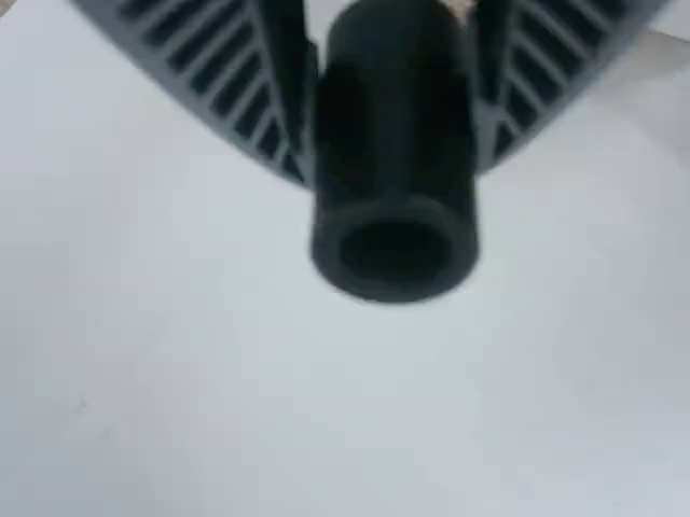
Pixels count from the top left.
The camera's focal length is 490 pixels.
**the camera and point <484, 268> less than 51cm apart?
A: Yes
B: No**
A

